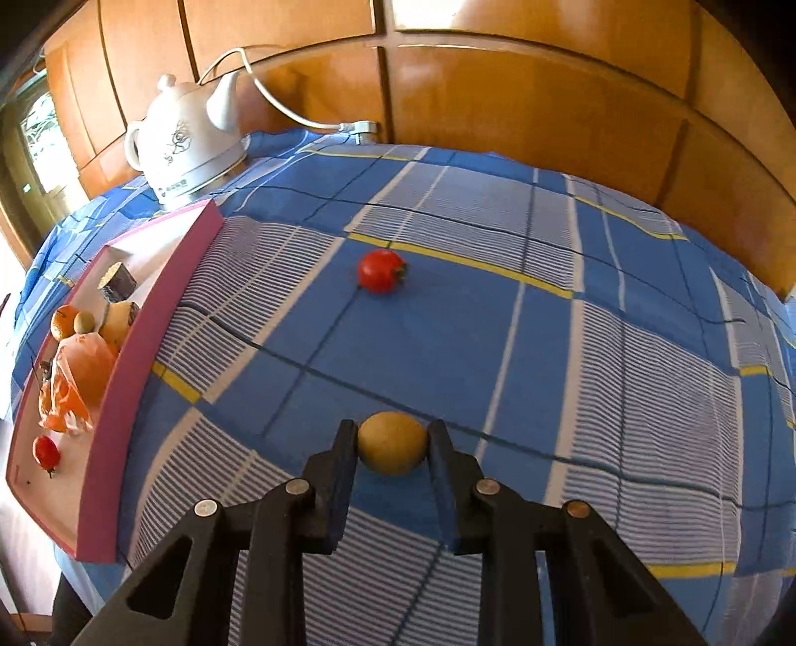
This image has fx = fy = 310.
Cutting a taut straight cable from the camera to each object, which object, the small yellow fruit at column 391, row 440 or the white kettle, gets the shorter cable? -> the small yellow fruit
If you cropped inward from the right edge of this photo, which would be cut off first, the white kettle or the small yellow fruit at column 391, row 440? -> the small yellow fruit
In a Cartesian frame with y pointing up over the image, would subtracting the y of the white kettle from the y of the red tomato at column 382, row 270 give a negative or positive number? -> negative
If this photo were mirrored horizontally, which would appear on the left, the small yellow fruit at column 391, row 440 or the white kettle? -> the small yellow fruit
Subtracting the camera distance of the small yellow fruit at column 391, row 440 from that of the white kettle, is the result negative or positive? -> positive
